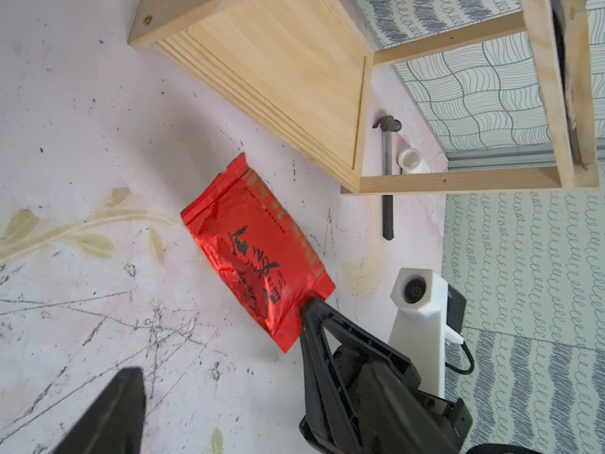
Looking at this frame, how far are the fingertips from the bag seen at 258,254?
0.127m
